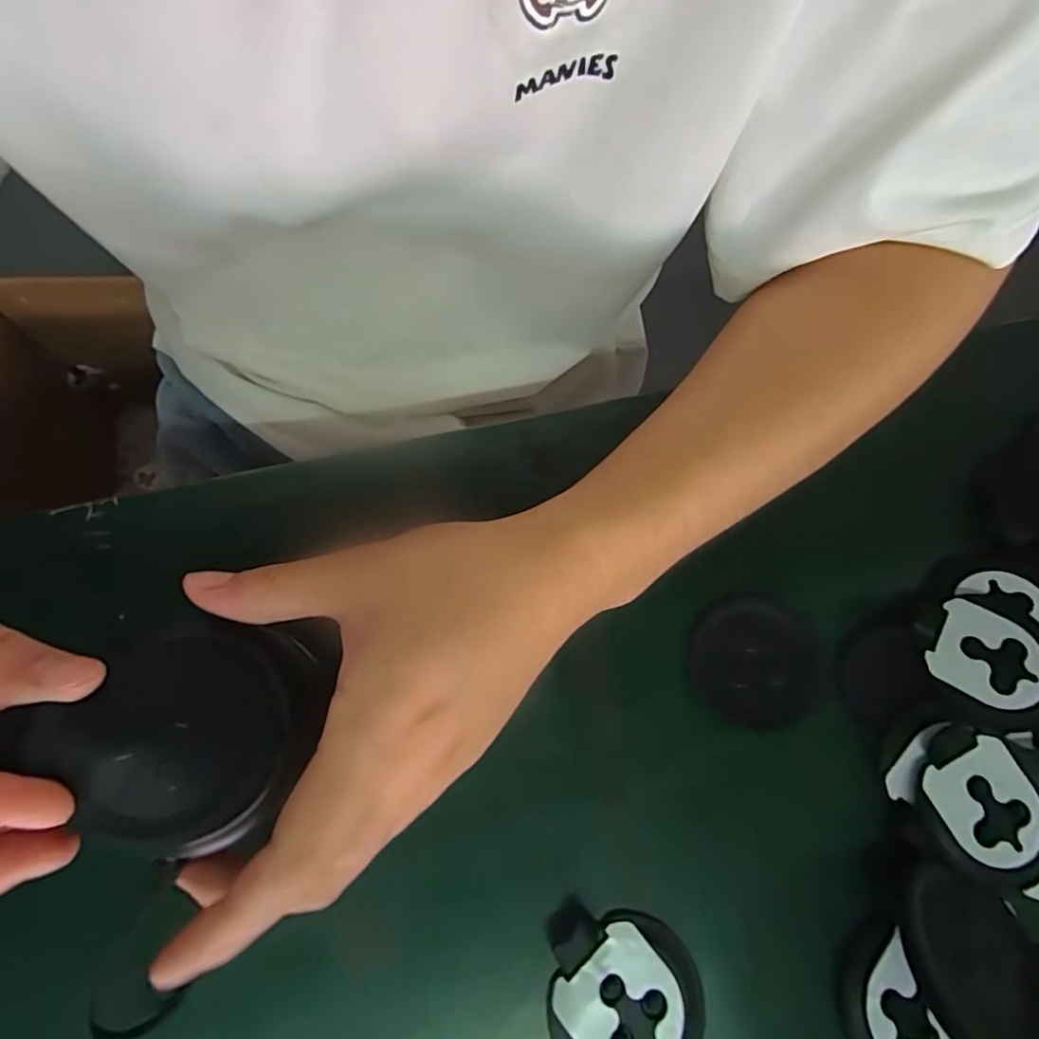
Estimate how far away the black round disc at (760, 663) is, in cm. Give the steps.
Edges: (684, 663), (820, 663)
True span ≈ 6.3 cm
Span in pixels = 820 − 684 = 136 px
Focal length ≈ 550 px
Distance = focal length × true span ÷ span in pixels = 550 × 6.3 ÷ 136 = 25.5 cm
